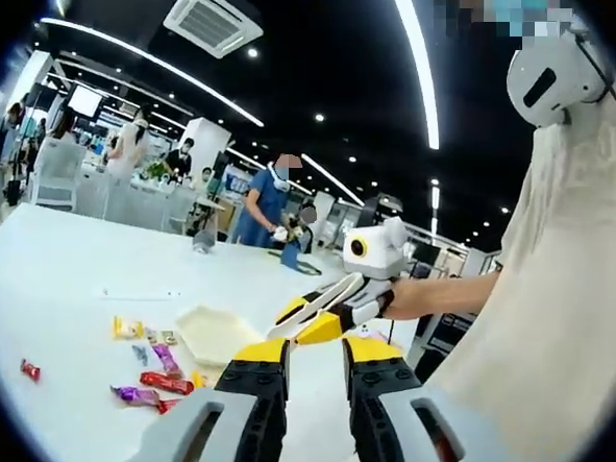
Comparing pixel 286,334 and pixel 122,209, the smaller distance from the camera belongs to pixel 286,334.
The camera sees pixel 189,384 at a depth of 267 mm.
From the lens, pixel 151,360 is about 267 mm away.
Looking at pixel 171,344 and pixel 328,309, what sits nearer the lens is pixel 328,309.
